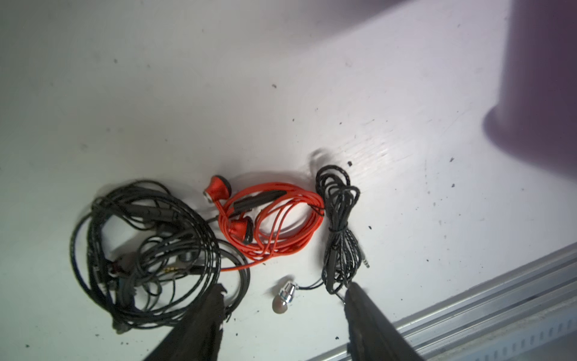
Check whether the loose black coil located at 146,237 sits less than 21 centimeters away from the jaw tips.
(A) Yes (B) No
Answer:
A
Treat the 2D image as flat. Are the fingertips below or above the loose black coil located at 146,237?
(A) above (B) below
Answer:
B
